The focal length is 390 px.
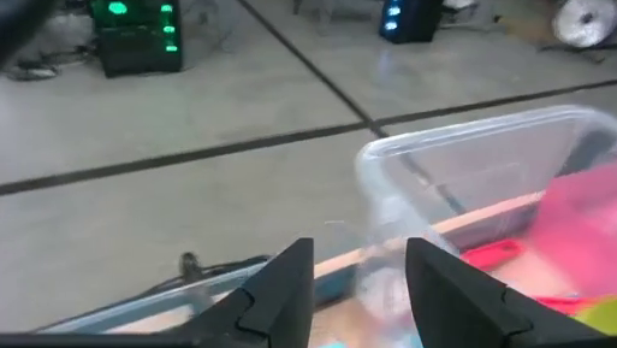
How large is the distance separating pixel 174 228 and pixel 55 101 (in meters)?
1.202

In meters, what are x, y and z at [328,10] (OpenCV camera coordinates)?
(0.180, -1.417, 3.429)

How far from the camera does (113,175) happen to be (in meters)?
1.723

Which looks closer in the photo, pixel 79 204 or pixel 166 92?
pixel 79 204

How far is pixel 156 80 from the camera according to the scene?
246.7cm

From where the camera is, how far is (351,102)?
8.174 feet

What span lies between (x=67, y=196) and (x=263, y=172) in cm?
80.3

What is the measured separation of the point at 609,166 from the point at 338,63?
2.766 metres

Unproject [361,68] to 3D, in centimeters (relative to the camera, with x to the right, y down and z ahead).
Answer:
(39.9, -79.2, 294.5)

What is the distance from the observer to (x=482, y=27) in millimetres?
3973

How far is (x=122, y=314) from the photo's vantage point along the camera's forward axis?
0.291 metres

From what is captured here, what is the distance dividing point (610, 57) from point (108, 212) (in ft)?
14.636

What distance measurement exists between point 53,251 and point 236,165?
0.797 m

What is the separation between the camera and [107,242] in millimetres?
1433

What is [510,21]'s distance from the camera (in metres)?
3.916

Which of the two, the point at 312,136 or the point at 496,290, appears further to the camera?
the point at 312,136

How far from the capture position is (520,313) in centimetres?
6.2

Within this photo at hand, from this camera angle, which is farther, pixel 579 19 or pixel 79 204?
pixel 579 19

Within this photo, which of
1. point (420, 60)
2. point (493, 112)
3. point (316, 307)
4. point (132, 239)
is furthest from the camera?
point (420, 60)

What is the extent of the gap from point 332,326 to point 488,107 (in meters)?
2.712

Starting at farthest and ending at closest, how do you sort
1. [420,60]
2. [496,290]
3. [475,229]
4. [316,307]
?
[420,60] > [475,229] > [316,307] > [496,290]

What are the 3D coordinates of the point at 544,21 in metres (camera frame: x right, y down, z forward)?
(2.494, -1.617, 4.040)

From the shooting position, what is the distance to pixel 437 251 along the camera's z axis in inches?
3.67
